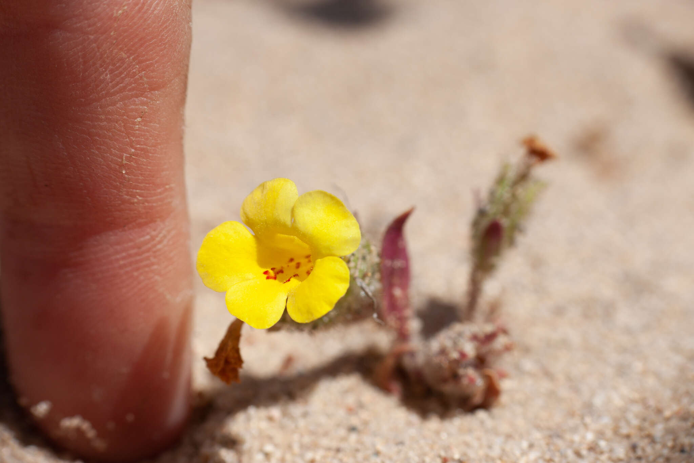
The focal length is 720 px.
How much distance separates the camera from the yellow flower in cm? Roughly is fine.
Roughly 6 cm.
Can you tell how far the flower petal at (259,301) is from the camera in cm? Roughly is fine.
Roughly 6 cm.
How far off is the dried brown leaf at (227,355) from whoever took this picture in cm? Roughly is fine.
Roughly 6 cm.
